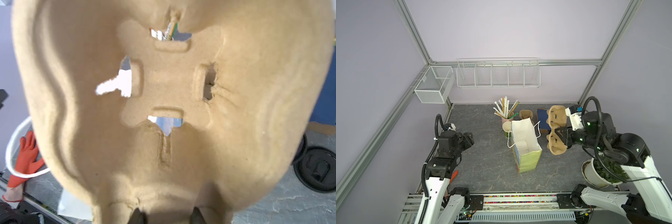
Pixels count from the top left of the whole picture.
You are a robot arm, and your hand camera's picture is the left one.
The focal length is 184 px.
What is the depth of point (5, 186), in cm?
62.7
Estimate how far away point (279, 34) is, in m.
0.063
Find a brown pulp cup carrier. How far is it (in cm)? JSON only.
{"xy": [240, 125], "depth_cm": 8.3}
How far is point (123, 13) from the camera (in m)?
0.073
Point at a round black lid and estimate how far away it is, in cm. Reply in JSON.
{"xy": [320, 169], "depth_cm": 37.6}
